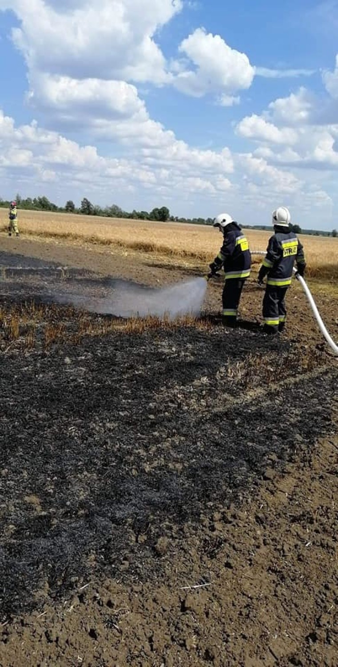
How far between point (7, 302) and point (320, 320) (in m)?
5.47

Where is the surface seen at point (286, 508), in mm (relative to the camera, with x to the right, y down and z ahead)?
(807, 1201, 3441)

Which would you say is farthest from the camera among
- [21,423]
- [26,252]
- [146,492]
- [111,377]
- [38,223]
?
[38,223]

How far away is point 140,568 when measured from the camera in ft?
9.11

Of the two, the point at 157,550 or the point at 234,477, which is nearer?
the point at 157,550

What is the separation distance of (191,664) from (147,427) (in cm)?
229

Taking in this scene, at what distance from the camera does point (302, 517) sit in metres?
3.35

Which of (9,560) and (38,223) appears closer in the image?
(9,560)

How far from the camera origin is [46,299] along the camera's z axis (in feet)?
32.3

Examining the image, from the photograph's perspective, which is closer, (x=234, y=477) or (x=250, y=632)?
(x=250, y=632)

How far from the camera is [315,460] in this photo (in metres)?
4.14

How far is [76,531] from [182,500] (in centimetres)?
77

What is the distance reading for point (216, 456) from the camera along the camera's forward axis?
4.06m

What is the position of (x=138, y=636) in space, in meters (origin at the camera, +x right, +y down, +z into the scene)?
(-0.14, 1.43, 2.36)

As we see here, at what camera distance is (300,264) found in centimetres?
801

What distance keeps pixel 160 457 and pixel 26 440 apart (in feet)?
3.55

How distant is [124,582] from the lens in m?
2.67

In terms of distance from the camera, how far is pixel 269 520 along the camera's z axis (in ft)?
10.8

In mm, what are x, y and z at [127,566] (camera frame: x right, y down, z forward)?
(-231, 1291, 2781)

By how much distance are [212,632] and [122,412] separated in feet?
8.12

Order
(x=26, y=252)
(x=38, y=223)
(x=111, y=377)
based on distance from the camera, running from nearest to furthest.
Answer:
(x=111, y=377)
(x=26, y=252)
(x=38, y=223)

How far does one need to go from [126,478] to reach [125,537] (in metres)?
0.64

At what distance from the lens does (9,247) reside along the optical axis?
761 inches
